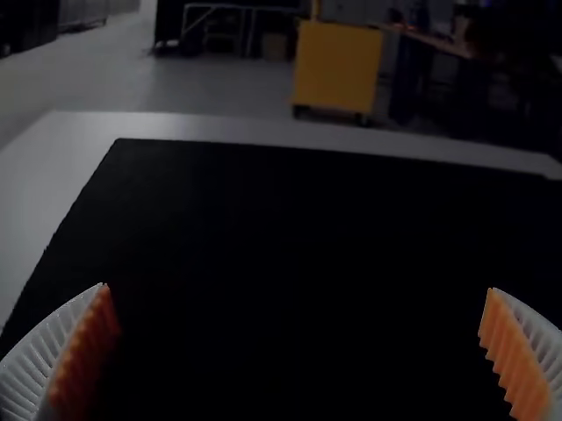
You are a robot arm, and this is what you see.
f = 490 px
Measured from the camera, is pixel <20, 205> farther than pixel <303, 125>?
no
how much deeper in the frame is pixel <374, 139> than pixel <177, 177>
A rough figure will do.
13 inches
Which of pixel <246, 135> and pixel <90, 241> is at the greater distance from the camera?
pixel <246, 135>
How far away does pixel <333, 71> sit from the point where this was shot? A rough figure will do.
152 inches
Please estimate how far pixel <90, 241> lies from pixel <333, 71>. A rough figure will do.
142 inches
